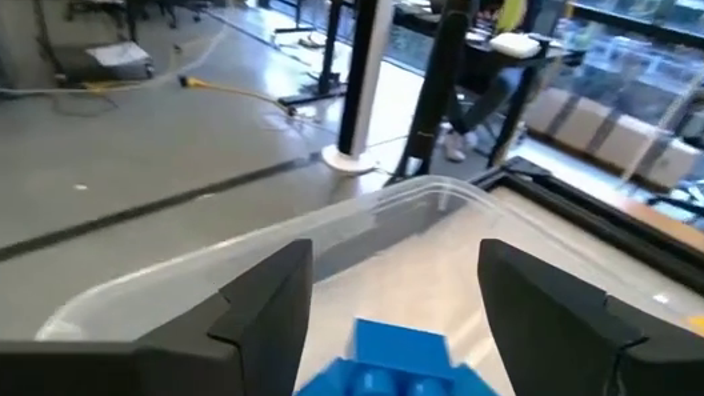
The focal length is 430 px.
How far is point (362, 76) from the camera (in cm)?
209.9
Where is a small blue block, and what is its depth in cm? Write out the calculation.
Location: (374, 384)
Opposite edges: (352, 394), (396, 394)
Size in the image = 396 - 352 = 44 px
Real size ≈ 2.6 cm
Depth = focal length * real size / size in the image = 430 * 2.6 / 44 = 25.4 cm
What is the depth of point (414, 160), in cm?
205.8
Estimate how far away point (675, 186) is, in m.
2.748
